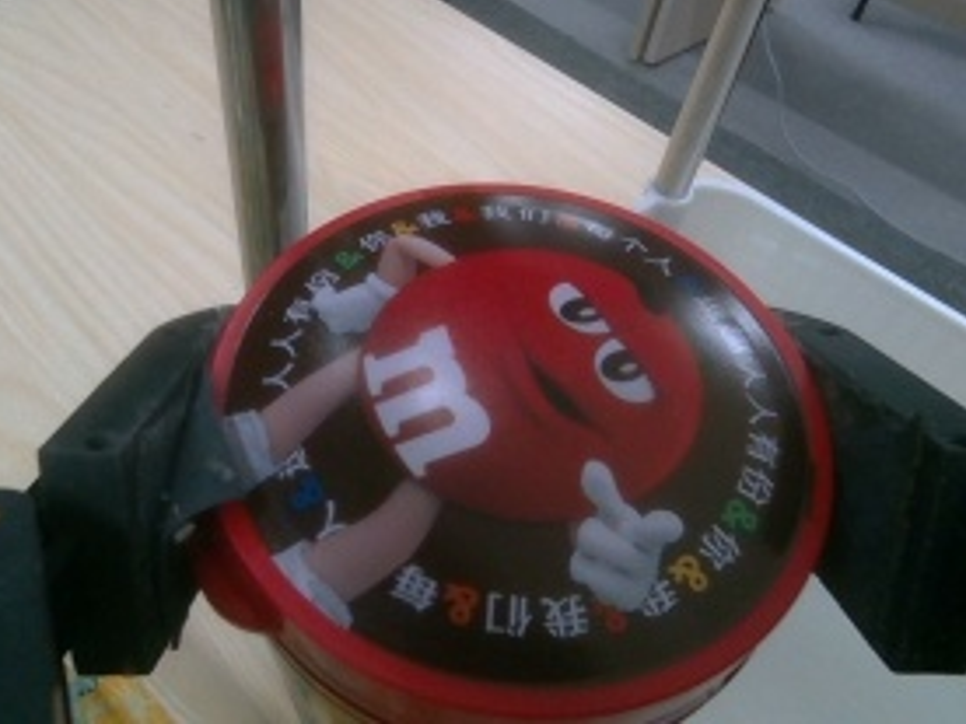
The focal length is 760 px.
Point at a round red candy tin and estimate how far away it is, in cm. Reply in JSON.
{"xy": [519, 547], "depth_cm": 6.9}
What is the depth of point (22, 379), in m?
0.28
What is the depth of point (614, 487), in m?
0.07
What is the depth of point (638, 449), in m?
0.07
